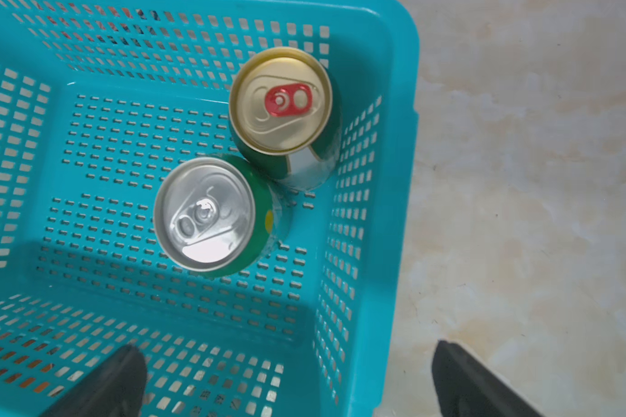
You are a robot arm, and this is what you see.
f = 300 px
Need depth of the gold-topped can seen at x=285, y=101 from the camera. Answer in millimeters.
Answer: 157 millimeters
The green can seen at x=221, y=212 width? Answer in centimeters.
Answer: 6.5 centimeters
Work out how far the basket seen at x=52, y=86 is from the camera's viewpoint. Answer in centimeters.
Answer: 29.2 centimeters
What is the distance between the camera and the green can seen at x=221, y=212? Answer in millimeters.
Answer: 154 millimeters
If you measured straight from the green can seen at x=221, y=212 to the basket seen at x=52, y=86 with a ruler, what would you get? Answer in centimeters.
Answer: 25.7 centimeters
